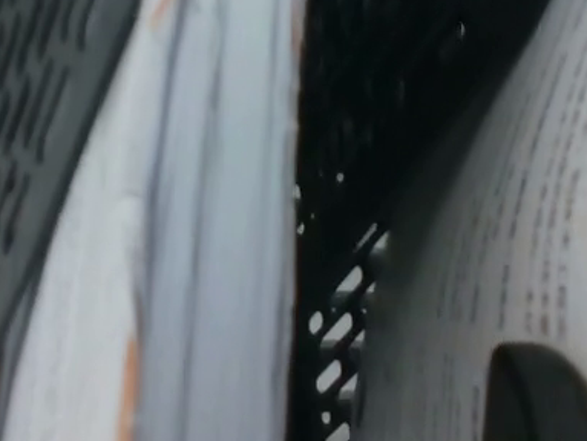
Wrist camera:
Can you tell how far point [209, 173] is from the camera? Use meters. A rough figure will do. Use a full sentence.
Point [209, 173] has a depth from the camera of 0.11 meters.

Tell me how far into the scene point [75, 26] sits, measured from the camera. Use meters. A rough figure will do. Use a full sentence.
Point [75, 26] is at a depth of 0.18 meters.

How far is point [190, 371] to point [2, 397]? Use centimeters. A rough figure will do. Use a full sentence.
The segment joining point [190, 371] and point [2, 397] has a length of 13 centimeters.

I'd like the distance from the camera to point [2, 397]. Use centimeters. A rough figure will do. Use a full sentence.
In camera coordinates, point [2, 397] has a depth of 22 centimeters.

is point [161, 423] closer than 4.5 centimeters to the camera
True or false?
false

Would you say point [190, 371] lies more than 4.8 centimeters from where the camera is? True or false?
true

